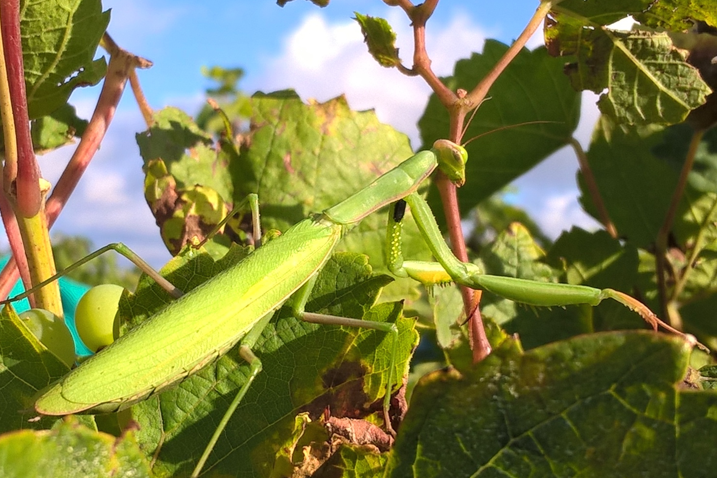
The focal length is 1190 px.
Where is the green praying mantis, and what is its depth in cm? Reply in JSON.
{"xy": [275, 290], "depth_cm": 17.3}
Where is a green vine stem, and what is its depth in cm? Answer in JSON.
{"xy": [15, 76], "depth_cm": 15.0}
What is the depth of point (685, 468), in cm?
11.7
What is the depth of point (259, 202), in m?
0.223
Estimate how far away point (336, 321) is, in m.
0.154
